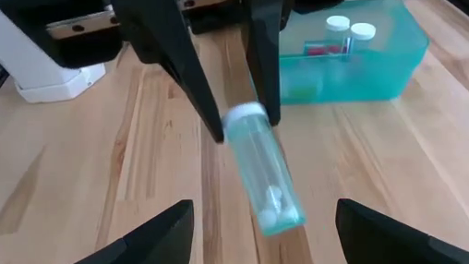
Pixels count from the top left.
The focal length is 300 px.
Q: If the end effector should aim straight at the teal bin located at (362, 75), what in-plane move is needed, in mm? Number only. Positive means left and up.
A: -117, 29
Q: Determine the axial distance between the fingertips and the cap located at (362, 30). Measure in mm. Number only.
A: 256
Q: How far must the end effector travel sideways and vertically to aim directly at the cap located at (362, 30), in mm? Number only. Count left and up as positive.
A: -121, 75
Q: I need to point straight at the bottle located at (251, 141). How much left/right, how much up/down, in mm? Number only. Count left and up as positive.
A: 5, 13
